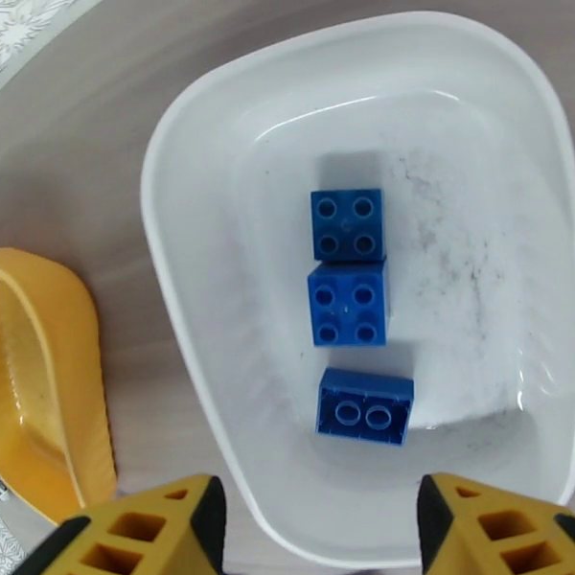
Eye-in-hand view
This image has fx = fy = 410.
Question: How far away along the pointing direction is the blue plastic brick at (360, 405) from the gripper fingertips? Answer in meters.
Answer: 0.093 m

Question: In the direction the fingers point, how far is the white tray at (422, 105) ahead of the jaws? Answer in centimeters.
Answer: 13.3 cm

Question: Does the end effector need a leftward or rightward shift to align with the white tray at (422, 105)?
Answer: right

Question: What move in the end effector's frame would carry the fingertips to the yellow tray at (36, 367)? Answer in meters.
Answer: left 0.253 m, then down 0.095 m, then forward 0.158 m

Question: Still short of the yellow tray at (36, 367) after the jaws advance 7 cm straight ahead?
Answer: yes

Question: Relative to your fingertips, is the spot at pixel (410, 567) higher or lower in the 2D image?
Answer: lower

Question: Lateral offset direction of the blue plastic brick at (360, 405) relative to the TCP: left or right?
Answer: right

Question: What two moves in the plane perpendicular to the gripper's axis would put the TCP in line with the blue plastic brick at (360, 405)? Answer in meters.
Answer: right 0.014 m, then down 0.054 m

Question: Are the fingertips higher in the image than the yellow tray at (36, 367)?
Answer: no

